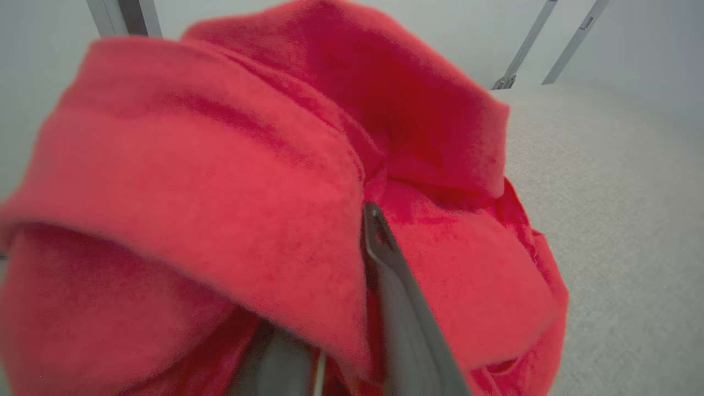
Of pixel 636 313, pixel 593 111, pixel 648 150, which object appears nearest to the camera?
pixel 636 313

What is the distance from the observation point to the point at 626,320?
17.3cm

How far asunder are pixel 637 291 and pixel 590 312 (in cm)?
5.9

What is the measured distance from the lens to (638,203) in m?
0.267

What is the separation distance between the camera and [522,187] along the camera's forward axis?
0.252 m

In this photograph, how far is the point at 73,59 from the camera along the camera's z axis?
0.337m

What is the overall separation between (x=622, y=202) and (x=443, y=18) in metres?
0.556

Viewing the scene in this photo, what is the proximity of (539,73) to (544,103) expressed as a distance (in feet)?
2.053

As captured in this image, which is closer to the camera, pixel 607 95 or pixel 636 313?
pixel 636 313

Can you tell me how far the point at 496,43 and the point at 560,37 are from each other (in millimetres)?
224

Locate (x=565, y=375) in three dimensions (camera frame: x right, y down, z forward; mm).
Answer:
(123, 102, 145)

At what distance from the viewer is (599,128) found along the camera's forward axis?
0.387 meters

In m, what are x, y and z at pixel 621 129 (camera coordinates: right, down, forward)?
(0.432, -0.106, 0.405)

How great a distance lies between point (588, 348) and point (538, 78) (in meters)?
1.023

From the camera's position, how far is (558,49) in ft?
2.678

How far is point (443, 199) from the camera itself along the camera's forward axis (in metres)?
0.145

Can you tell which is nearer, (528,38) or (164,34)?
(164,34)

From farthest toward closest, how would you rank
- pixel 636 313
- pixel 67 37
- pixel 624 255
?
pixel 67 37, pixel 624 255, pixel 636 313

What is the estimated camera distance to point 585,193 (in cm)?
26.2

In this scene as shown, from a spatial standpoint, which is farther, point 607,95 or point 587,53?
point 587,53

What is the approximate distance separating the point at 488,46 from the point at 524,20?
5.50 inches

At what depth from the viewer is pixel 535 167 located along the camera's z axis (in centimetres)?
28.0

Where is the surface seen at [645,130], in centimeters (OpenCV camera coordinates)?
(50.3, -11.2, 42.7)
